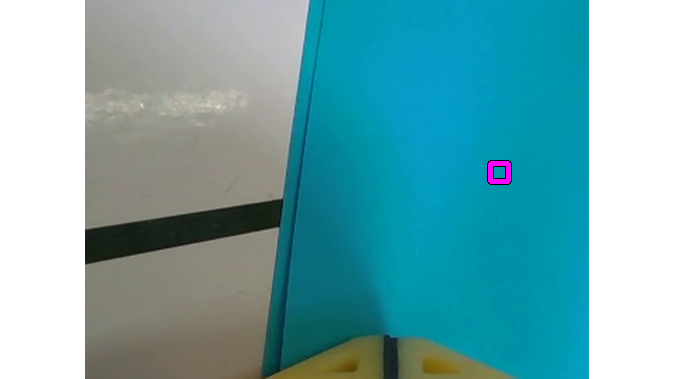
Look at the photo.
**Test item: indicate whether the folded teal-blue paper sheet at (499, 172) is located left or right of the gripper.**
The answer is right.

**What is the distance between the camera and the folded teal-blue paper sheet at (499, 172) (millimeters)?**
Approximately 106 mm.

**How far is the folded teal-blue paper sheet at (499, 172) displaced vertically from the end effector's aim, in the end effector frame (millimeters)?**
Jog 23 mm up.

